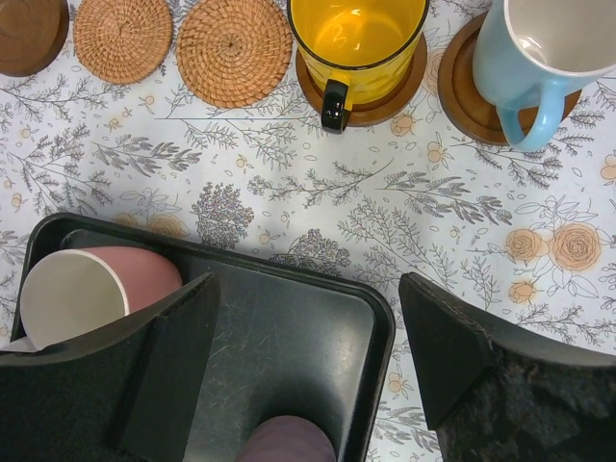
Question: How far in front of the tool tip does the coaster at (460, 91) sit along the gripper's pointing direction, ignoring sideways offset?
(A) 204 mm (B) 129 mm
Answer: A

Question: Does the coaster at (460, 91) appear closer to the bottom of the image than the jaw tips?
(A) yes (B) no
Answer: B

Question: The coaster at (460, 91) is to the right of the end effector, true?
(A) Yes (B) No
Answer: A

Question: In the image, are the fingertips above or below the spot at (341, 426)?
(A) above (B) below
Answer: A

